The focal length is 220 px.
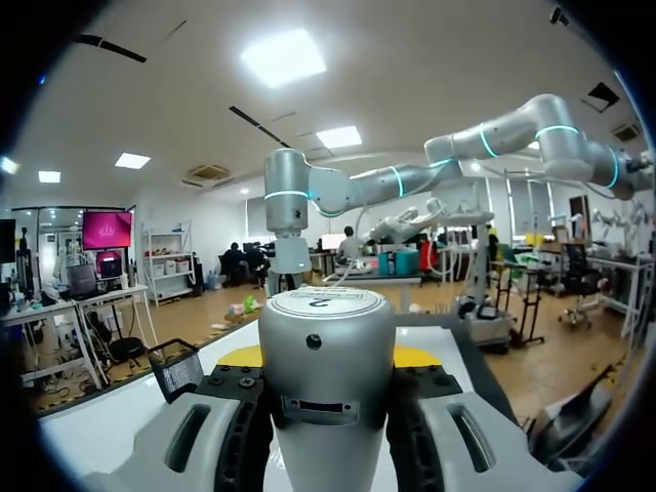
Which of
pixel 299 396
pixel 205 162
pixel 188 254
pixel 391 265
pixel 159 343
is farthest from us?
pixel 188 254

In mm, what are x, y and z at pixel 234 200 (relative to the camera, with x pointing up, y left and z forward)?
(1498, 2762, 5486)

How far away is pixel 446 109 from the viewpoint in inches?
80.25

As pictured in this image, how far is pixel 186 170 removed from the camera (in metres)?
3.220

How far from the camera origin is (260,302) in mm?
3649

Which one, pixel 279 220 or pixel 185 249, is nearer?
pixel 279 220

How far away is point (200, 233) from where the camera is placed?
15.176ft

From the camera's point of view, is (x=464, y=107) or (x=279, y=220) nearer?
(x=279, y=220)

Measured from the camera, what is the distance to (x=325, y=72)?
152.5cm

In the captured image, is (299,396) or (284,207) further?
(284,207)

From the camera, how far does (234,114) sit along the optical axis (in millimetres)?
1992

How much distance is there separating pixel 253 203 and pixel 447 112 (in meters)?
5.052

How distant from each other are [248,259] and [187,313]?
242.6 cm

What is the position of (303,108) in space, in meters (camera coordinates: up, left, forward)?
(1.738, 0.350, 2.145)

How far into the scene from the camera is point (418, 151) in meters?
3.405

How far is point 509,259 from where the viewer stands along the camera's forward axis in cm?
165.9

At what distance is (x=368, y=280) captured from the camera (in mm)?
1455

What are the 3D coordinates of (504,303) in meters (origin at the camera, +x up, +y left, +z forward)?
(-0.642, -2.205, 2.098)

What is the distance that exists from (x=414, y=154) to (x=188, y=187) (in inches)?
192.19

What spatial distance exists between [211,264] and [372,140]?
4636mm

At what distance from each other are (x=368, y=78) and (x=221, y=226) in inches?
196.09

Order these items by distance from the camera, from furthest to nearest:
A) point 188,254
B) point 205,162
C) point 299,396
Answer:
point 188,254
point 205,162
point 299,396

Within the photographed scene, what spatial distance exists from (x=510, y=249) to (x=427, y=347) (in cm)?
198.9
